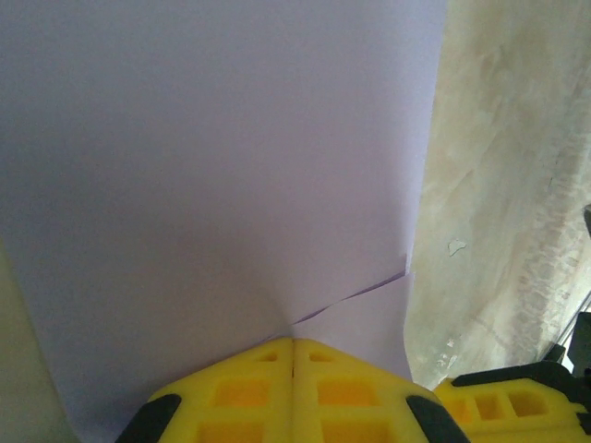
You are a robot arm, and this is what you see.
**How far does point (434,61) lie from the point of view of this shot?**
Somewhere near 10.2 centimetres.

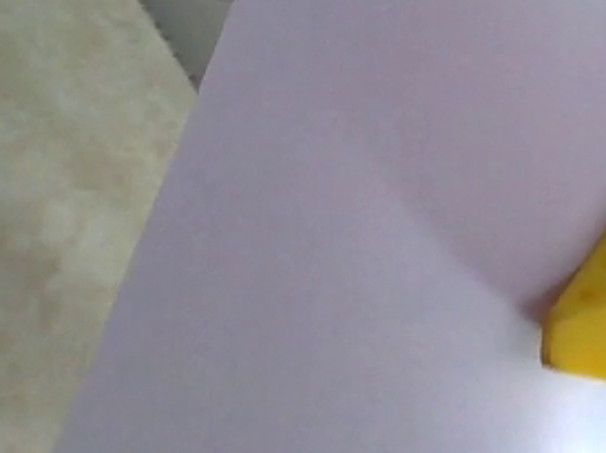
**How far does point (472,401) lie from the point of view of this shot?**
Somewhere near 20.2 centimetres.

